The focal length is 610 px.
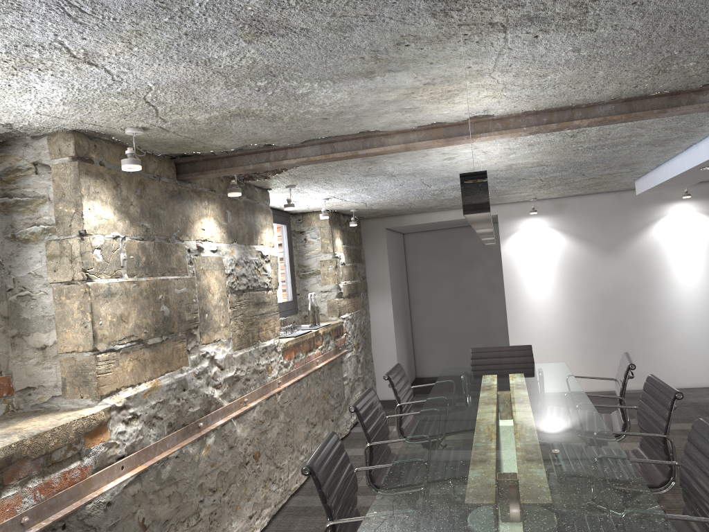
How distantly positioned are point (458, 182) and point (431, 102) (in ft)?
8.03

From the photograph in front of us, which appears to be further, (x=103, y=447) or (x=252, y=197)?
(x=252, y=197)

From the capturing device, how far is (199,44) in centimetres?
166

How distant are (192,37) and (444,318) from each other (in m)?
7.13

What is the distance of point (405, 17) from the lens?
1.61m

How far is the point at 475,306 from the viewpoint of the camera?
832 cm

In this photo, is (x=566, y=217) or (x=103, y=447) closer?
(x=103, y=447)

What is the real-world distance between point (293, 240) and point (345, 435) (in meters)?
1.91

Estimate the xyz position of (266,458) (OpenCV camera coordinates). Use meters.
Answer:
(-0.56, 1.22, 3.88)

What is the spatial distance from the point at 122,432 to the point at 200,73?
146cm

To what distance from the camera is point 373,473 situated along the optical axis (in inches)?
122

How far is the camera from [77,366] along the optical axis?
2.38 metres

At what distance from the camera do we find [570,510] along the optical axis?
1897mm

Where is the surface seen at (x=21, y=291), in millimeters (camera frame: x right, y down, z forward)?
(-1315, 103, 2427)

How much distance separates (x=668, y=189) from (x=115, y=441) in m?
5.05

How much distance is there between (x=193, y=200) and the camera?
3249 mm

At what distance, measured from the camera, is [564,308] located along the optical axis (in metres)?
6.76

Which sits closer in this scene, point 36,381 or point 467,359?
point 36,381

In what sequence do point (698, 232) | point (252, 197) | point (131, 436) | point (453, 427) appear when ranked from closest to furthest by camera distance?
point (131, 436) → point (453, 427) → point (252, 197) → point (698, 232)

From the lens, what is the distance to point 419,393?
7458 mm

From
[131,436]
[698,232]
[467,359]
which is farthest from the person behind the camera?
[467,359]

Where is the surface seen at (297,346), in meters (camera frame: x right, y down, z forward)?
(-0.43, 0.60, 4.62)

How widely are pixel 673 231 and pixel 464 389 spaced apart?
12.8ft
